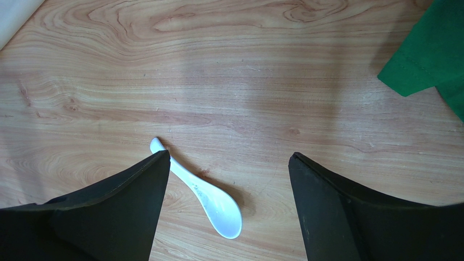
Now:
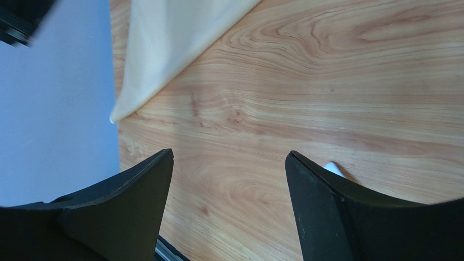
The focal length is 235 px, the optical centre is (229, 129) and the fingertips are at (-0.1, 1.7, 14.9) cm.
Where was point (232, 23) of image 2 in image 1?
[40, 1]
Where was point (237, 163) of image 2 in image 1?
[84, 149]
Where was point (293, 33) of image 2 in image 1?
[103, 19]
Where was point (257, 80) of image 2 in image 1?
[81, 66]
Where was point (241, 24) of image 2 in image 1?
[50, 4]
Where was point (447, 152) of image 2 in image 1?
[221, 119]
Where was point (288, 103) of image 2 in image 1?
[113, 88]
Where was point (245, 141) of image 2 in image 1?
[86, 127]
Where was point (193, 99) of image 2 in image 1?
[21, 88]
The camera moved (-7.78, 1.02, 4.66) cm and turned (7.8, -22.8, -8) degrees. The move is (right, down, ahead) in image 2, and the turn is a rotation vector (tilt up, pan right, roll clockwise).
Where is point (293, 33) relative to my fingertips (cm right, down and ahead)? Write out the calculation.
Match in image 1: (103, 19)
Lens distortion: small
With the camera's turn undone = (103, 19) rotated by (-7.8, 22.8, 8) degrees = (221, 57)
Shift in x = 221 - 293 = -72 px
Pixels from centre = 221 - 229 = -8 px
Depth = (focal length * move right - pixels from centre * move ahead) / shift = (235 * (-7.78) - (-8) * 4.66) / (-72) = (-1828.3 - (-37.28)) / (-72) = -1791.02 / (-72) = 24.9 cm
Right of the camera: about 6.9 cm
Down from the camera: about -10.3 cm
From the fingertips = (right, down, depth) - fingertips = (6.9, -10.3, 24.9) - (-0.1, 1.7, 14.9) = (7.0, -12.0, 10.0) cm
Is that point where the fingertips would close? no
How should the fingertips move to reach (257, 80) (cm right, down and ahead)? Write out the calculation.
Match in image 1: (81, 66)
Lens distortion: small
With the camera's turn undone = (81, 66) rotated by (-7.8, 22.8, 8) degrees = (198, 95)
Shift in x = 198 - 257 = -59 px
Pixels from centre = 198 - 229 = -31 px
Depth = (focal length * move right - pixels from centre * move ahead) / shift = (235 * (-7.78) - (-31) * 4.66) / (-59) = (-1828.3 - (-144.46)) / (-59) = -1683.84 / (-59) = 28.5 cm
Right of the camera = (x - centre x) * depth / focal length = (257 - 229) * 28.5 / 235 = 3.4 cm
Down from the camera = (y - centre y) * depth / focal length = (80 - 129) * 28.5 / 235 = -5.9 cm
From the fingertips = (right, down, depth) - fingertips = (3.4, -5.9, 28.5) - (-0.1, 1.7, 14.9) = (3.5, -7.6, 13.6) cm
Is that point where the fingertips would close? no
